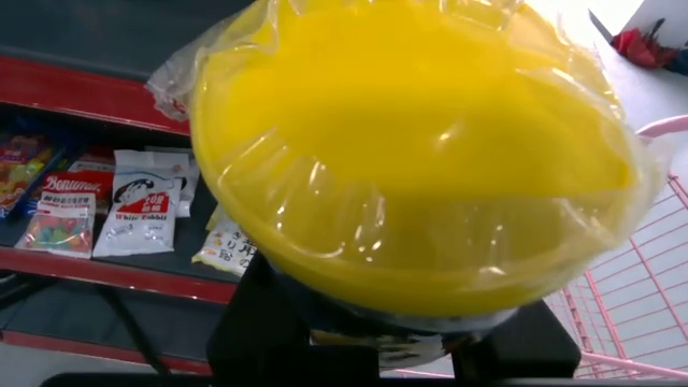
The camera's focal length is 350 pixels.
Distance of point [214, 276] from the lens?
Somewhere near 0.647m.
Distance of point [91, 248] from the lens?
Somewhere near 0.644m.
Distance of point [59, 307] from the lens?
Somewhere near 0.942m.
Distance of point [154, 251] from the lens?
Somewhere near 0.652m.
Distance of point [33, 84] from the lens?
Somewhere near 0.319m.
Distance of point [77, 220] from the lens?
Somewhere near 0.651m.
